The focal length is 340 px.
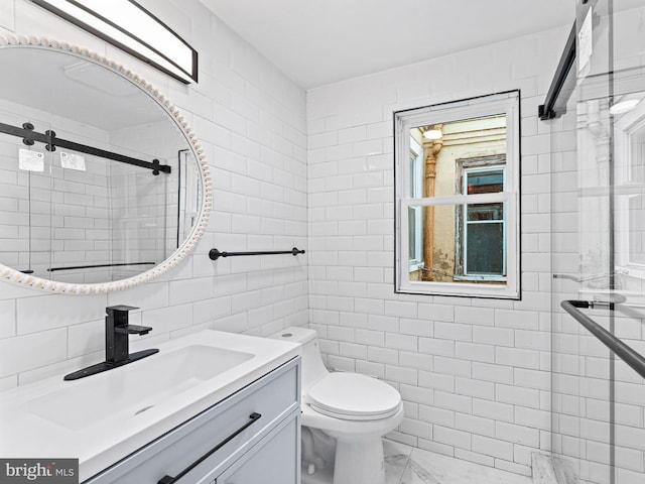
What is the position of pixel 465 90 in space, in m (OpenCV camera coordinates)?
(0.89, -0.94, 2.09)

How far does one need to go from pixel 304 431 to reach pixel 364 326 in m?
0.76

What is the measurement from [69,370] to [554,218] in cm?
223

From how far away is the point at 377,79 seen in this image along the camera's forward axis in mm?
2318

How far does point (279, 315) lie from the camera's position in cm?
219

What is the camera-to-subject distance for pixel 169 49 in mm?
1416

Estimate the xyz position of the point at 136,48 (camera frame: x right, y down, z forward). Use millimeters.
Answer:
(-716, -743, 1294)

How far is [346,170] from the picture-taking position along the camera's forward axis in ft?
7.91

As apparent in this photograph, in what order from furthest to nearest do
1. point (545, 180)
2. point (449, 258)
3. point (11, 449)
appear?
point (449, 258) > point (545, 180) > point (11, 449)

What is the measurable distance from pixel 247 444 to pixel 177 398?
0.33 m

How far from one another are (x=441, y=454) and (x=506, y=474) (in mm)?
352

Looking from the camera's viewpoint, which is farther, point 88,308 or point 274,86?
point 274,86

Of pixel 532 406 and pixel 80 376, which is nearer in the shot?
pixel 80 376

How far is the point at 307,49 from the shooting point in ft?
6.73

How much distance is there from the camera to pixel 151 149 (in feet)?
4.53

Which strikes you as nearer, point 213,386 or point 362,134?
point 213,386

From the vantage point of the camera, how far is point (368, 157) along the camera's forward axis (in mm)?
2340

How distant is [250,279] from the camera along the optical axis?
1953 millimetres

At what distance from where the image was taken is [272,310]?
2.12 meters

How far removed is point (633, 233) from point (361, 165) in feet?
5.56

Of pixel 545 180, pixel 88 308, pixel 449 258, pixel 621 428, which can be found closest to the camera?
pixel 621 428

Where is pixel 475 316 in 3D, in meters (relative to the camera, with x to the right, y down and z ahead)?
(0.93, 0.45, 2.04)

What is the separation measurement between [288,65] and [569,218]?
184cm
